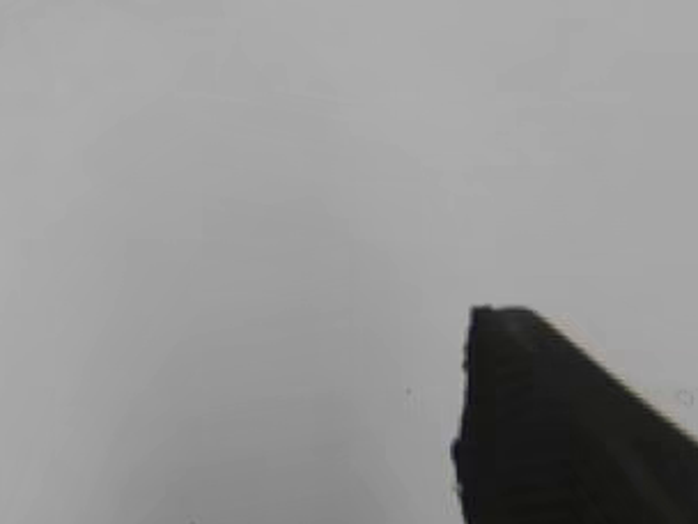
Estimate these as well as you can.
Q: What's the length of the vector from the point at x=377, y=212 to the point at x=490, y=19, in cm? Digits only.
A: 11
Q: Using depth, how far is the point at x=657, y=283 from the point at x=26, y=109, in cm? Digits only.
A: 24
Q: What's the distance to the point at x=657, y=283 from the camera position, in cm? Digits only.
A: 43
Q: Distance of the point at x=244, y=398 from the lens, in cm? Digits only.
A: 38
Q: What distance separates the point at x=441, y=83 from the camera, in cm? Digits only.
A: 46
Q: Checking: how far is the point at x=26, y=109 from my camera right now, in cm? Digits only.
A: 42
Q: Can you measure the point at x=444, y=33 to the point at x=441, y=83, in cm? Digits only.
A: 3
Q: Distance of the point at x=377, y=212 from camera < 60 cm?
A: Yes.
